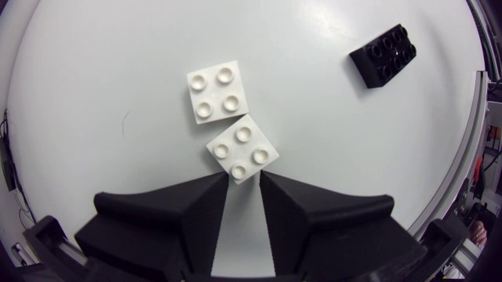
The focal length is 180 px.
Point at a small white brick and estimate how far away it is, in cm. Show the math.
Pixel: (243, 151)
Edge pixels: (226, 129), (257, 171)
Size in pixels = √((257 - 226)² + (171 - 129)²) = 52 px
Real size ≈ 3.1 cm
Distance from the camera = focal length × real size / size in pixels = 180 × 3.1 / 52 = 10.7 cm
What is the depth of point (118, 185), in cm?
13.2
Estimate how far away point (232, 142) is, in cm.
10.5
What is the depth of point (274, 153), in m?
0.105
